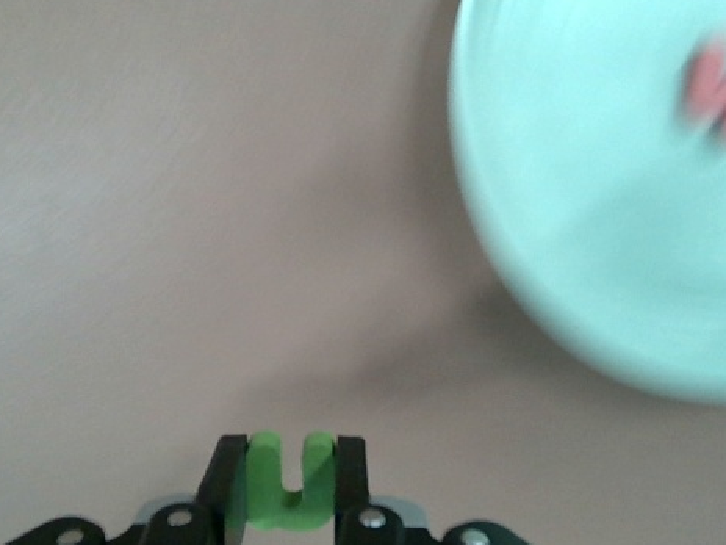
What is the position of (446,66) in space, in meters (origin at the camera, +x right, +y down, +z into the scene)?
(0.028, -0.069, 0.202)

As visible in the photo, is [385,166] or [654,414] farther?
[654,414]

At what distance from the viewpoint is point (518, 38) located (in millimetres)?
195

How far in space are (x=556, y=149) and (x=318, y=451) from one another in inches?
4.94

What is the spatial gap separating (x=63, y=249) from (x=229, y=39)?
0.299 feet

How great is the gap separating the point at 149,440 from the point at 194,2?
15.3 centimetres

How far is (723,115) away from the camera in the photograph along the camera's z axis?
0.20 meters

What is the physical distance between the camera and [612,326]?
0.20 metres

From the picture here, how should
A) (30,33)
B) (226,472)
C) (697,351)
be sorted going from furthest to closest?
(697,351) → (30,33) → (226,472)

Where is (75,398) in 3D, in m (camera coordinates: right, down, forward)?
(-0.103, 0.045, 0.213)

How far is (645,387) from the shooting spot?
0.742ft

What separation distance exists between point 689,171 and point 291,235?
0.14 metres

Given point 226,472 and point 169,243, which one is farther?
point 169,243

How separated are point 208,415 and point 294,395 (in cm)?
3.2

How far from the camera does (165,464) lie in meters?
0.22

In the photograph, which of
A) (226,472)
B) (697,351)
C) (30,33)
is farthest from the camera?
(697,351)

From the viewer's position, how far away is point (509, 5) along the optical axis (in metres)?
0.19

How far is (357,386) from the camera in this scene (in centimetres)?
21.9

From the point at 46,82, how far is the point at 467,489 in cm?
20.6

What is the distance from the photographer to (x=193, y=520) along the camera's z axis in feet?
0.38

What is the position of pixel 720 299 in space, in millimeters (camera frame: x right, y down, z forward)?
(124, 9, 216)

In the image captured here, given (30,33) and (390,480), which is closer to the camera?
(30,33)

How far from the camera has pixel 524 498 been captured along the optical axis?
0.23 m
